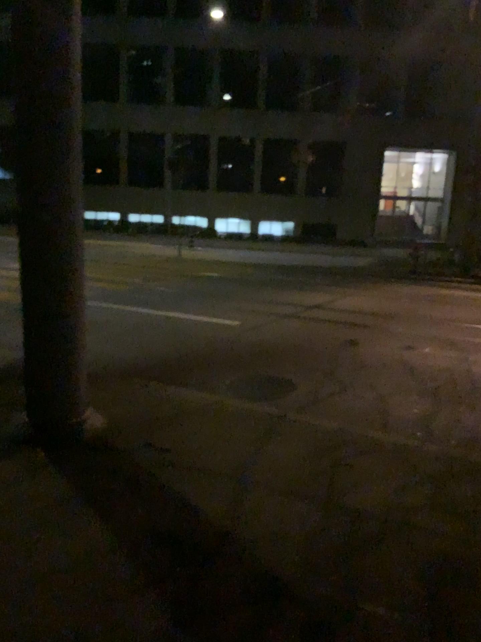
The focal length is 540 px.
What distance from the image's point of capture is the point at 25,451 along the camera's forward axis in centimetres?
337

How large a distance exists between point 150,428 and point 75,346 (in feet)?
2.52

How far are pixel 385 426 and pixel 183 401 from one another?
63.6 inches

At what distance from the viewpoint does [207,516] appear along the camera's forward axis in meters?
2.57

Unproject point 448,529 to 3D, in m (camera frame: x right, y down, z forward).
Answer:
(0.98, 1.01, 2.52)

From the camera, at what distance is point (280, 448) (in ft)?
11.4

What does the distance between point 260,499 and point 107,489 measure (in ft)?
2.65

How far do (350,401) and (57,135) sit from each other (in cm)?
316

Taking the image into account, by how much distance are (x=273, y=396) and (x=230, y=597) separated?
2678mm

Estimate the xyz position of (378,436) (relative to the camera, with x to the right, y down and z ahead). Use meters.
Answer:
(1.00, 0.88, 3.89)

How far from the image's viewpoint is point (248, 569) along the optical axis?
221 cm

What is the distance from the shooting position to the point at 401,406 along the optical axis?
4738mm

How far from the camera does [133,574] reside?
7.11 ft

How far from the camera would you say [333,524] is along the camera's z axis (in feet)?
8.32

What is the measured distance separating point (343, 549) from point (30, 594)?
4.19 ft

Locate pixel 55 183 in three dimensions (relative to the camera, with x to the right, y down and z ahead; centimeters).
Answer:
(-113, -80, 331)

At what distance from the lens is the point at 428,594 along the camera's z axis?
2078mm

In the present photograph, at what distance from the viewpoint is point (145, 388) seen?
4.70 metres
